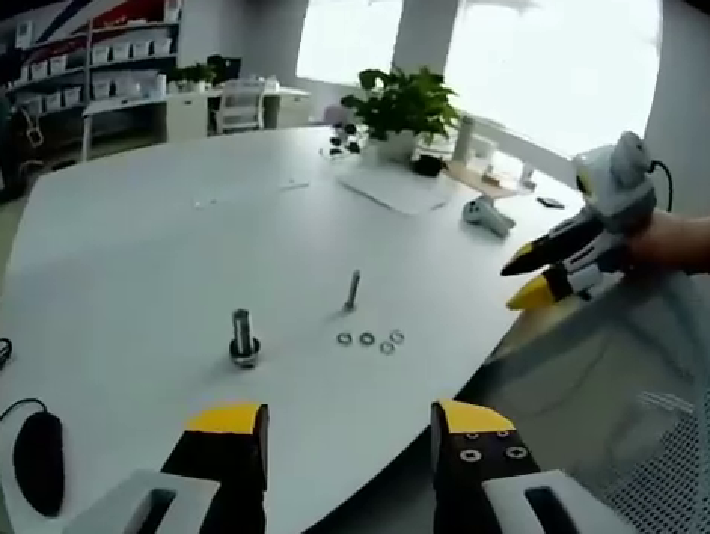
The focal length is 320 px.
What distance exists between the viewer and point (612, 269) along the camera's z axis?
218 millimetres

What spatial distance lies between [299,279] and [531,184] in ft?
4.313

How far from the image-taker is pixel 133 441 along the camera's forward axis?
22.0 cm

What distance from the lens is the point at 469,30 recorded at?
224.0 cm

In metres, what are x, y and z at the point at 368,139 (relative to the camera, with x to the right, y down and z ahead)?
(0.049, -0.435, 1.031)

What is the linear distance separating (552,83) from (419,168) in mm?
2065

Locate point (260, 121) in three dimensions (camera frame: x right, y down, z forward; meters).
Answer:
(-1.045, -1.617, 3.173)

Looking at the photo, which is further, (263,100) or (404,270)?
(263,100)

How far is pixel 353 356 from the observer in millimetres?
373

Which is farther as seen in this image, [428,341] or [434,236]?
[434,236]

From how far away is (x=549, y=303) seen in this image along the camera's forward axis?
0.256m

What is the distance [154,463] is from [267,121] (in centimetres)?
371.9

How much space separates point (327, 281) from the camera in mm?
482

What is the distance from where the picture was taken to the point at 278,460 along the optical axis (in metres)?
0.250

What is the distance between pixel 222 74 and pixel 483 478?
177.16 inches

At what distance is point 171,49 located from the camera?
12.040 ft

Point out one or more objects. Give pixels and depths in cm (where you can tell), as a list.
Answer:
- potted plant (401,101): 99.2 cm
- black mouse (39,460)
- stud (351,291): 42.1 cm
- washers (370,340): 40.0 cm

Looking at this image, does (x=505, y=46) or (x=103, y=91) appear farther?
(x=103, y=91)
